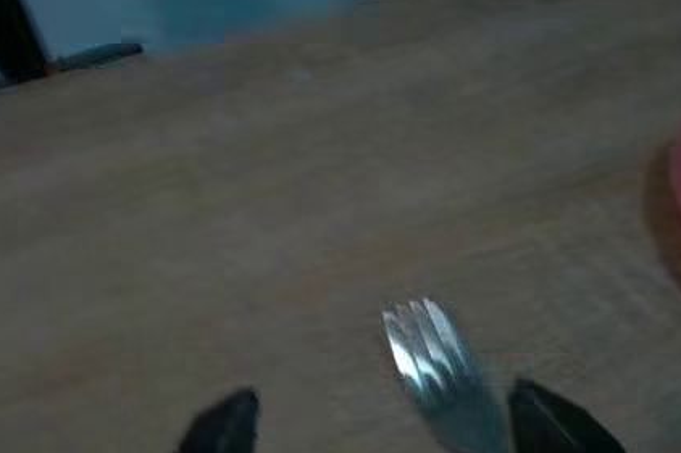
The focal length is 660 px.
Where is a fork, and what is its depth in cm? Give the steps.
Pixel: (447, 390)
Opposite edges: (424, 420), (486, 387)
Span in pixels = sqrt((486 - 424)**2 + (420 - 387)**2) = 70 px
True span ~ 2.1 cm
Depth = focal length * true span / span in pixels = 660 * 2.1 / 70 = 19.8 cm
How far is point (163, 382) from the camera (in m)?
0.22
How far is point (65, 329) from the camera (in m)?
0.24
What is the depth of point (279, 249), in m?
0.26
